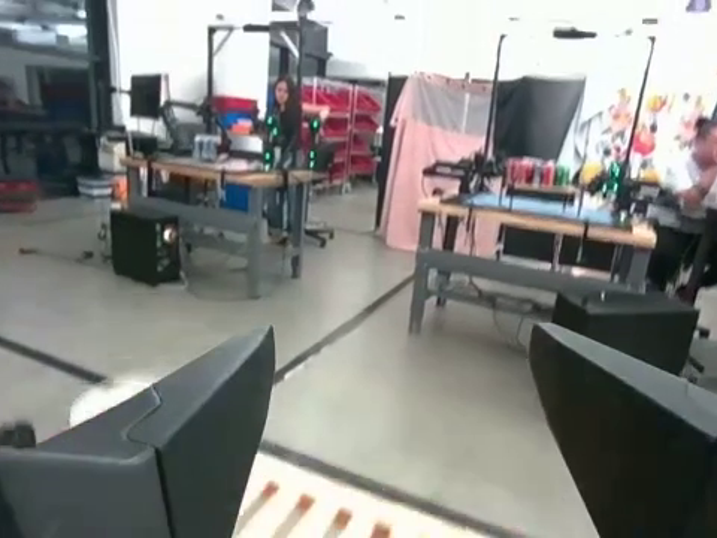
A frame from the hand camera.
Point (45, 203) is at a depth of 511.1 cm.
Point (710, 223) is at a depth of 260.7 cm.
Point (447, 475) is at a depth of 183.2 cm.
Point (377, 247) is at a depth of 496.4 cm.
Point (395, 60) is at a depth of 522.0 cm.
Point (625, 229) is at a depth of 238.4 cm.
